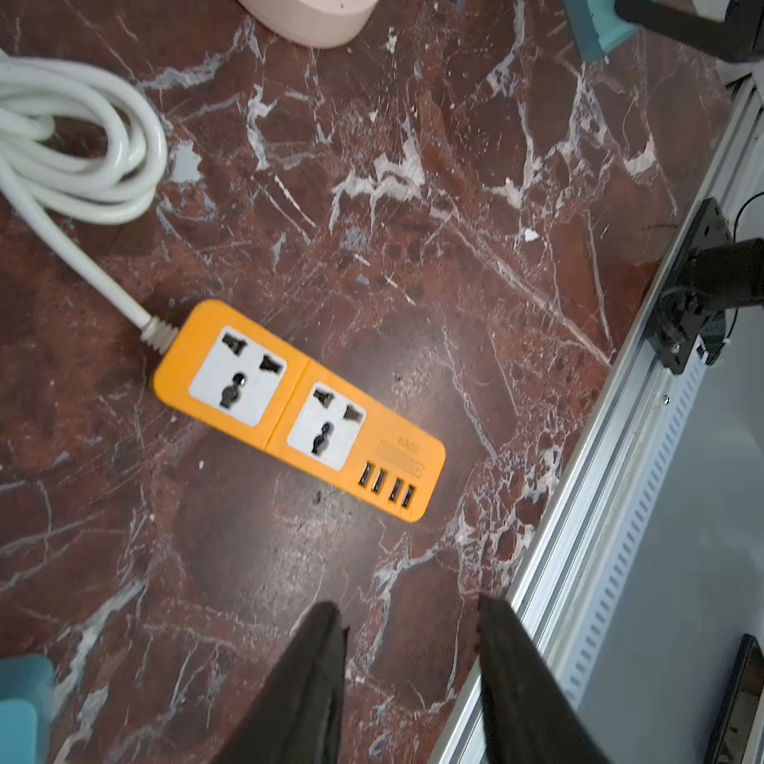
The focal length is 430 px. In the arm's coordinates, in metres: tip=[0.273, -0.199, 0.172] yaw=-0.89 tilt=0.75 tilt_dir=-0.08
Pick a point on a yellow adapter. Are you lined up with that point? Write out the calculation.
Yellow adapter: pixel (233, 375)
Going straight down, the gripper lands at: (249, 493)
Error right in the picture: about -0.015 m
Error up in the picture: about 0.058 m
Picture right, in the arm's axes = (cos(yaw), sin(yaw)) = (cos(-0.89), sin(-0.89)) = (0.629, -0.777)
Picture up, in the arm's axes = (-sin(yaw), cos(yaw)) = (0.777, 0.629)
Move = error right * picture right + error up * picture up = -0.015 * (0.629, -0.777) + 0.058 * (0.777, 0.629) = (0.036, 0.048) m
New position = tip + move = (0.273, -0.199) + (0.036, 0.048) = (0.309, -0.151) m
Length of the move = sqrt(0.036^2 + 0.048^2) = 0.060 m
Lined up (within 0.02 m)? 0.060 >= 0.02, so no
